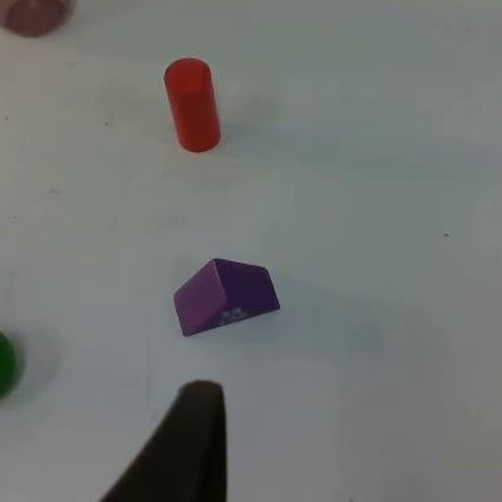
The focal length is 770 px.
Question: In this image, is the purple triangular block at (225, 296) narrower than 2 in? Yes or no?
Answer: yes

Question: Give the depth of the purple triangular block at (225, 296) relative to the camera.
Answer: From where the picture was taken, the purple triangular block at (225, 296) is about 0.421 m away.

